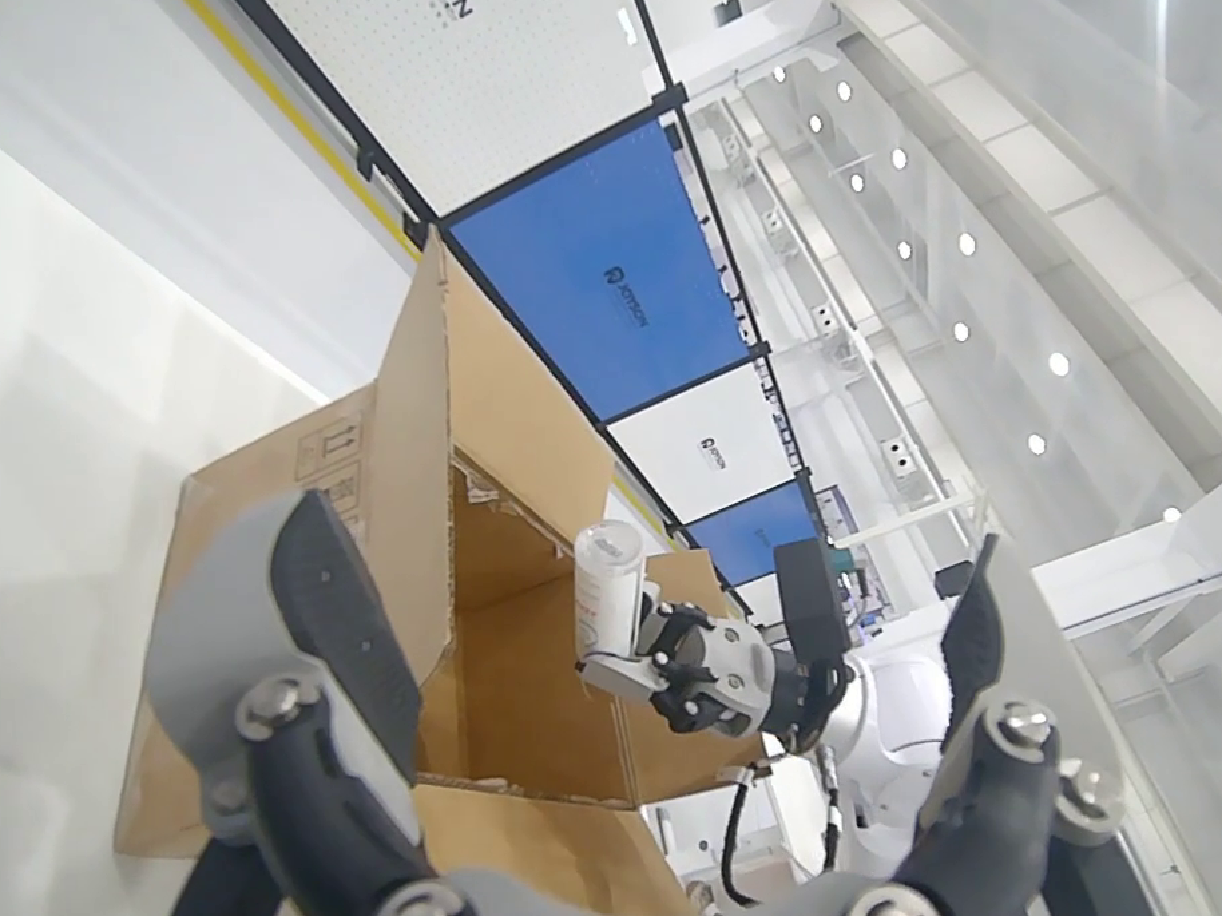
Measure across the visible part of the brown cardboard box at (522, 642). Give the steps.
True size ≈ 39.7 cm
Endpoints: (302, 418), (673, 796)
Size in pixels = √((673 − 302)² + (796 − 418)²) = 530 px
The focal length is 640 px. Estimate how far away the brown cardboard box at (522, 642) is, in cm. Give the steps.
Distance = focal length × true size ÷ size in pixels = 640 × 39.7 ÷ 530 = 47.9 cm
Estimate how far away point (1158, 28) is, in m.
4.364
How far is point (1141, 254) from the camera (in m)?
5.139
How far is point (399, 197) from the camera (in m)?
2.418
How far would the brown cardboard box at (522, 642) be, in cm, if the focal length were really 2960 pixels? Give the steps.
Distance = focal length × true size ÷ size in pixels = 2960 × 39.7 ÷ 530 = 221.7 cm
